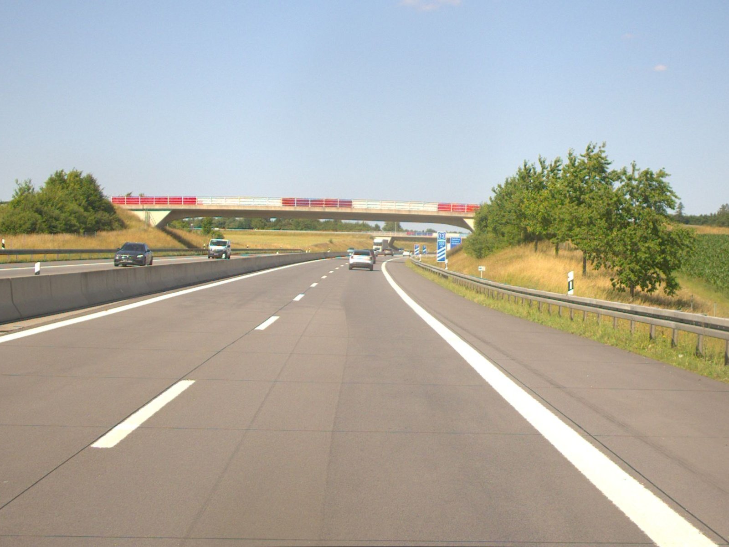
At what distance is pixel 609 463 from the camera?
11309 mm

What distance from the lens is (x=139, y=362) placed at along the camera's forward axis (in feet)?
65.7

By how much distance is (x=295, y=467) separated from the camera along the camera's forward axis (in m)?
10.9

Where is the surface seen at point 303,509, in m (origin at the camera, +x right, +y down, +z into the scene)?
(-0.36, 1.38, 9.21)

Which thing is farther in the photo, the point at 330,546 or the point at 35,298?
the point at 35,298

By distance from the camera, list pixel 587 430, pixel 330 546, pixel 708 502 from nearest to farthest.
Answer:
pixel 330 546, pixel 708 502, pixel 587 430

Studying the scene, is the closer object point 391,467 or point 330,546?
point 330,546

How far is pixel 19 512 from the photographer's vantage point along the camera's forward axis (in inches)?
352

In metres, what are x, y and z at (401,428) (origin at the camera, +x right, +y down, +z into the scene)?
(0.32, 1.33, 13.46)

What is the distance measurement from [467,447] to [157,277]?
3614 cm

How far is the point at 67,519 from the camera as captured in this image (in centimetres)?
864

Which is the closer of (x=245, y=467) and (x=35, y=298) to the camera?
(x=245, y=467)

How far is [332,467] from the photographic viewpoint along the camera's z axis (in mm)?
10988

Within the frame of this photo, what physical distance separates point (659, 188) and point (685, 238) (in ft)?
9.03

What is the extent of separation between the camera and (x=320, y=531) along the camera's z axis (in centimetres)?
851

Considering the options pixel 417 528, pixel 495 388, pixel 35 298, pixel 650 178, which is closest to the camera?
pixel 417 528

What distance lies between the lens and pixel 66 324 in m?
28.2

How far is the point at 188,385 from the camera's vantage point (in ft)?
56.2

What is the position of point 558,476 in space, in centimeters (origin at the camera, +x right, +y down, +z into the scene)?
(133, 138, 1066)

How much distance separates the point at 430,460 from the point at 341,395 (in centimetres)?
482

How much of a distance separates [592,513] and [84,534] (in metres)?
2.98

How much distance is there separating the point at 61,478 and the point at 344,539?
2.67 meters

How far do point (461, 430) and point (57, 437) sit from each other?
338cm
